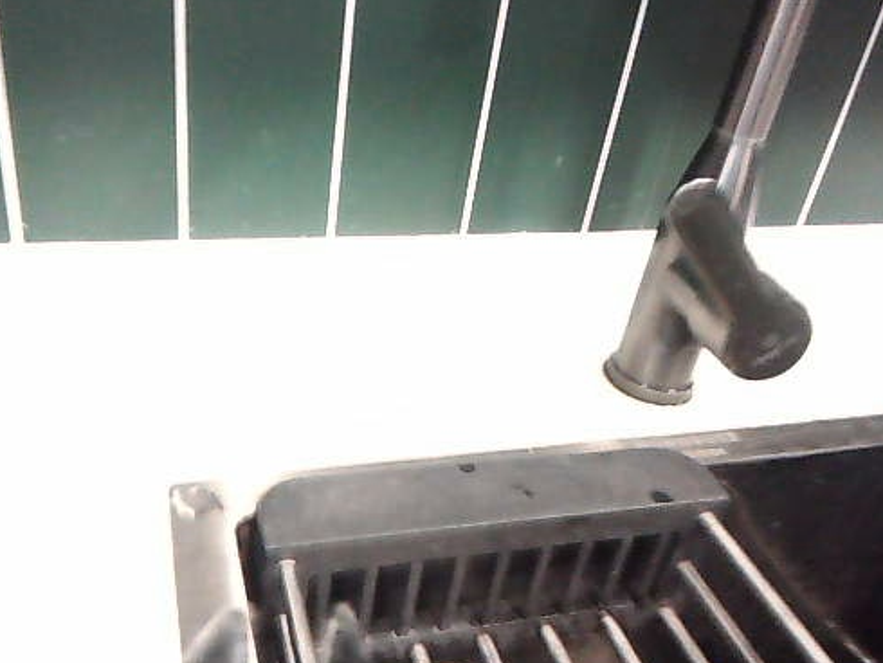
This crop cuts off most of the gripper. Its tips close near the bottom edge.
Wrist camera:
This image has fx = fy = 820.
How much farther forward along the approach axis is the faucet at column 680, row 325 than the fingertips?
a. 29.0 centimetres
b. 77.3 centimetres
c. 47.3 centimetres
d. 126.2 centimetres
a. 29.0 centimetres

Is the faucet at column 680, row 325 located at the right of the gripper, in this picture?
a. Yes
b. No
a. Yes

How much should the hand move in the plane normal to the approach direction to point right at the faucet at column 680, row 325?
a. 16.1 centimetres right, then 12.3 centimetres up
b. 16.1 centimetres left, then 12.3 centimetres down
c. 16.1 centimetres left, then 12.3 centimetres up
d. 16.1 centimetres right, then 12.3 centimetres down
d. 16.1 centimetres right, then 12.3 centimetres down

